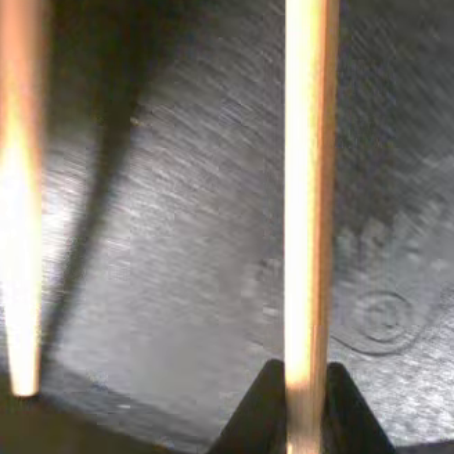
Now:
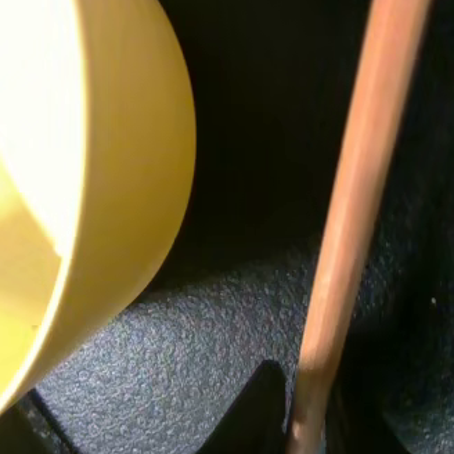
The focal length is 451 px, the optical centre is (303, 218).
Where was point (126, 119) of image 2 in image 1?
out of view
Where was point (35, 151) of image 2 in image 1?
out of view
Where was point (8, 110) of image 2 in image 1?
out of view
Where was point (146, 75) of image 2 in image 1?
out of view
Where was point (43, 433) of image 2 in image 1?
out of view
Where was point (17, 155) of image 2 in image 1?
out of view
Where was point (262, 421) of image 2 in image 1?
on the gripper
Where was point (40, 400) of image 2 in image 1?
out of view
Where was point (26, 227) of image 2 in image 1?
out of view
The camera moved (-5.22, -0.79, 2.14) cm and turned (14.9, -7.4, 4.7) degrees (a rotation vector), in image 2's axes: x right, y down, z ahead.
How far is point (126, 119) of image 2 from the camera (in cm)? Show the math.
Match in image 1: out of view, so can't triangulate
Estimated depth ≈ 6.3 cm
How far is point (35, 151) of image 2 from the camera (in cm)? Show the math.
Match in image 1: out of view, so can't triangulate
Estimated depth ≈ 11.7 cm
